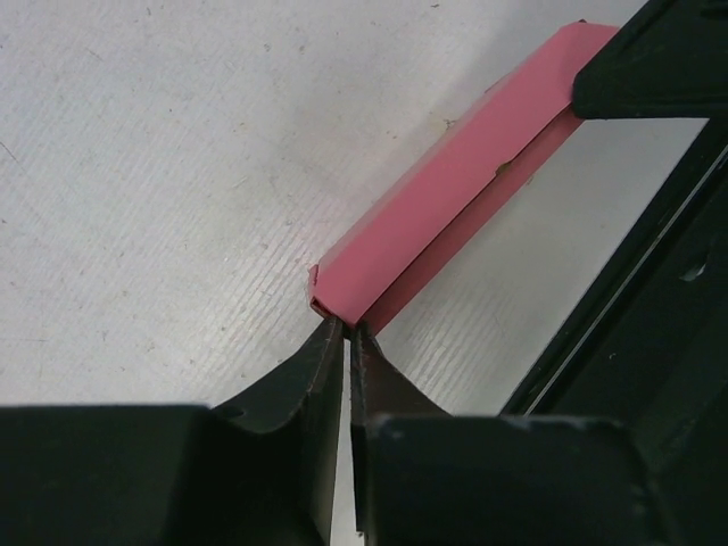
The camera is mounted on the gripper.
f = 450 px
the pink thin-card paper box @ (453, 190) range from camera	14 cm
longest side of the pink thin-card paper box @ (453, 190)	12 cm
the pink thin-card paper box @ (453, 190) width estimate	3 cm
